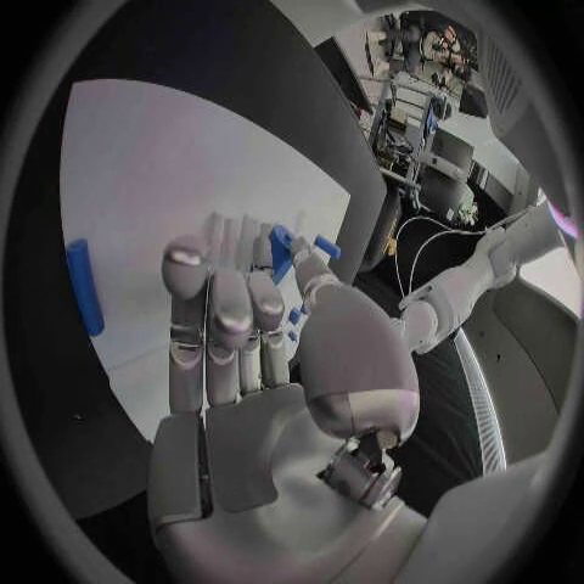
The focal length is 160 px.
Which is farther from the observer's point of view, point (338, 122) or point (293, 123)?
point (338, 122)

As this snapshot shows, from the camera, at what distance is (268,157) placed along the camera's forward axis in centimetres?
12.9

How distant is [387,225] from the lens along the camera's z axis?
123.4 cm

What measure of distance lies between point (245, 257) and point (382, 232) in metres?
1.459

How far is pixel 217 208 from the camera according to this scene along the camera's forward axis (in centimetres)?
11.7

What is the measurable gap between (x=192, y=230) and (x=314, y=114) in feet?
0.540

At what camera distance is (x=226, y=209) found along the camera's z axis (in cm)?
12.3

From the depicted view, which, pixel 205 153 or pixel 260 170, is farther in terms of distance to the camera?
pixel 260 170

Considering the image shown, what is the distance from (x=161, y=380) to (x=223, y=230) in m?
0.146

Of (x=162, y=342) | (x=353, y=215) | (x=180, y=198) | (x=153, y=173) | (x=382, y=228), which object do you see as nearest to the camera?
(x=153, y=173)

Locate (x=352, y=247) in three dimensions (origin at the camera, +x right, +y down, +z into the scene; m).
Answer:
(0.193, -0.105, 0.460)

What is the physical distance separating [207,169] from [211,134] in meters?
0.021

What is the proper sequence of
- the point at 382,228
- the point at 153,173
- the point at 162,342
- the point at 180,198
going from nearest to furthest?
the point at 153,173, the point at 180,198, the point at 162,342, the point at 382,228

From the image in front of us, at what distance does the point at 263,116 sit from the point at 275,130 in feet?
0.061

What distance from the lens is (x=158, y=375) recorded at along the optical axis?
0.434 ft

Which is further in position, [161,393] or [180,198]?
[161,393]

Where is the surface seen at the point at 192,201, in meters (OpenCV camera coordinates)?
(-0.069, -0.052, 0.099)

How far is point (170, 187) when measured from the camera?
83 millimetres

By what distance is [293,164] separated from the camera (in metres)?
0.154

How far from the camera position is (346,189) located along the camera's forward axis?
0.899 feet

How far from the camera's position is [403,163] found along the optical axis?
134.0 centimetres

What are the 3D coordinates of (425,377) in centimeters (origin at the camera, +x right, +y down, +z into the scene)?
(134.5, 67.8, 117.6)

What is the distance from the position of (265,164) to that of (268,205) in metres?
0.033
